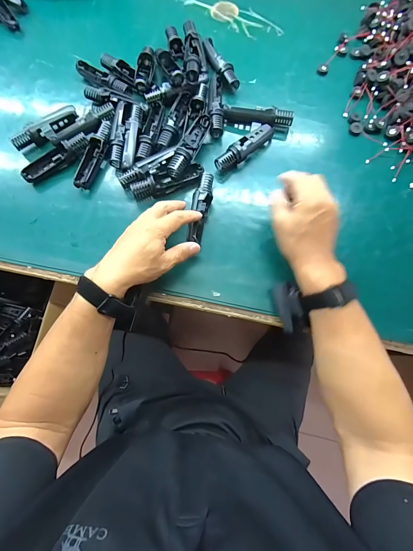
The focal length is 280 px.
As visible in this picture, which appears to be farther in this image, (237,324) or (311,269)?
(237,324)

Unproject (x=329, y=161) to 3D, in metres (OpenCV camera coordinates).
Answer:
(0.211, -0.195, 0.473)

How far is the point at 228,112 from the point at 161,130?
11.8 centimetres

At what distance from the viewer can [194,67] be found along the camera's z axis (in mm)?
467

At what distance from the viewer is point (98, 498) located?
0.245 m

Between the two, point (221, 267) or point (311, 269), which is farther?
point (221, 267)

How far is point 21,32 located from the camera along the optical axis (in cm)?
56.9

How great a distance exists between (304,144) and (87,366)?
0.489 meters

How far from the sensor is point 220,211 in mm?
454

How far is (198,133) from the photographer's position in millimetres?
468

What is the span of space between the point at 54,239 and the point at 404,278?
0.547 metres

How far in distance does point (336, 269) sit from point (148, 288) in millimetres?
257

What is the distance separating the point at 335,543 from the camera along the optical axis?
22.6 centimetres

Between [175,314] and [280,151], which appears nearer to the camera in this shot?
[280,151]

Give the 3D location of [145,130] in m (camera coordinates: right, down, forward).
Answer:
(-0.104, -0.247, 0.470)

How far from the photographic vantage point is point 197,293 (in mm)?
417

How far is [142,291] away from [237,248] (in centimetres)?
16.1

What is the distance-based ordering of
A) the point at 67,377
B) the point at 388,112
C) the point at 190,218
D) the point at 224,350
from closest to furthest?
1. the point at 67,377
2. the point at 190,218
3. the point at 388,112
4. the point at 224,350

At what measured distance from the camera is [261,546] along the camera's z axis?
220 mm

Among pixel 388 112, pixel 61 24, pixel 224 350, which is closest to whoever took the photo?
pixel 388 112

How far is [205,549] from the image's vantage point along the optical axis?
0.208 meters

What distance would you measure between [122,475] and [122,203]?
1.239 ft

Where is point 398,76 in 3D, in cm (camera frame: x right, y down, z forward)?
(33.7, -34.9, 48.1)
